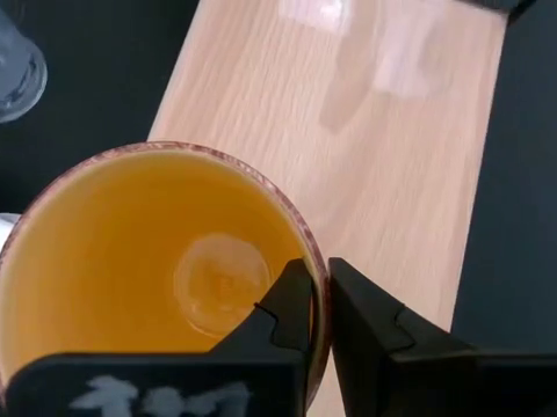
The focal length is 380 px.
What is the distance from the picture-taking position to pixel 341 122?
9.09 inches

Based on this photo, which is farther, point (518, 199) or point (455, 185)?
point (518, 199)

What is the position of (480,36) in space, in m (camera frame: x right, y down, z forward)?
(0.138, -0.118, 0.254)

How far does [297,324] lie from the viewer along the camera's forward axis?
0.066m

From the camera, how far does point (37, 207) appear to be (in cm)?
9.9

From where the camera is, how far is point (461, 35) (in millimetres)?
253

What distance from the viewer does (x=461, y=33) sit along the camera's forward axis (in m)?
0.253

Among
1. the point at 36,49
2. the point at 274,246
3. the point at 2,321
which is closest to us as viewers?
the point at 2,321

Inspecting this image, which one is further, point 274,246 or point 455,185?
point 455,185

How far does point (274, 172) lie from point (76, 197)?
0.130 metres

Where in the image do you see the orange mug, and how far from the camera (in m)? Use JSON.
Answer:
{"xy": [157, 278], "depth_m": 0.144}

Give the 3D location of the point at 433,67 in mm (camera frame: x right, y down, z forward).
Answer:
(102, -93, 245)

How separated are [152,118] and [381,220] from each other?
0.171 meters

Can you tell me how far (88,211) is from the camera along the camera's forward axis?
110 mm

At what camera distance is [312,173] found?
0.733ft

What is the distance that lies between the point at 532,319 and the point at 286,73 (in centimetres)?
24.3

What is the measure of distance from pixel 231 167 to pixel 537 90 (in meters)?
0.313

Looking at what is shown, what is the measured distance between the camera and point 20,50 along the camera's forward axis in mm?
235
